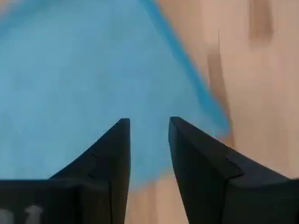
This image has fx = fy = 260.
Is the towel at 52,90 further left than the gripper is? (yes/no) yes
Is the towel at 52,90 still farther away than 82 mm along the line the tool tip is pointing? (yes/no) yes
